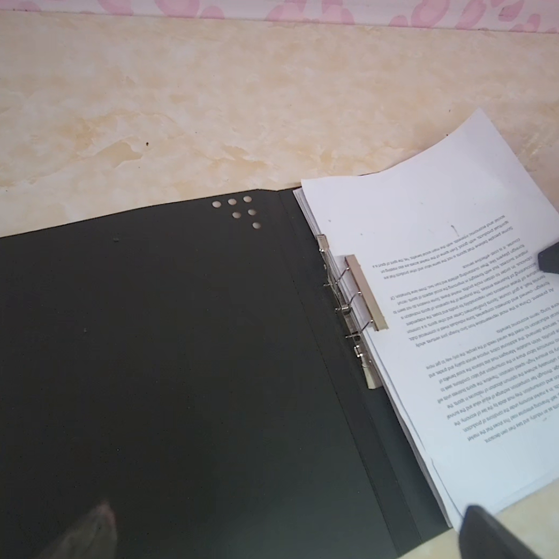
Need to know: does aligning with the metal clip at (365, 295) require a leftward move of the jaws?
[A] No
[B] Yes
A
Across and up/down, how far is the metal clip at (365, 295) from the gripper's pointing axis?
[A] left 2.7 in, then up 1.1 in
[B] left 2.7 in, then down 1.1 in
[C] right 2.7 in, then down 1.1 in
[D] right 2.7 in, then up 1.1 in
C
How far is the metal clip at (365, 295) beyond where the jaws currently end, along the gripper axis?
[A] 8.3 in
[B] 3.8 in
A
